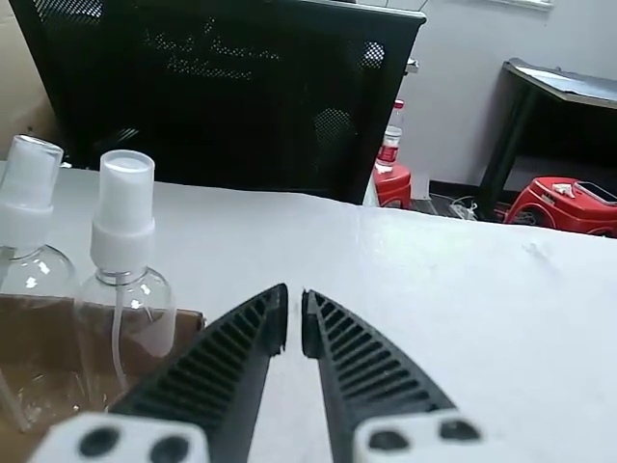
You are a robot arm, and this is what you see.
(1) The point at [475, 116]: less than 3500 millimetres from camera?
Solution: yes
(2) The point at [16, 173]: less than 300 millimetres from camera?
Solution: yes
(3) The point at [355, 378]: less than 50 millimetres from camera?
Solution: no
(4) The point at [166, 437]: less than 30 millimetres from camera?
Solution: no
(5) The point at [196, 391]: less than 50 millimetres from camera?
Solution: no
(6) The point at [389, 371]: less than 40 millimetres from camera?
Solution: no
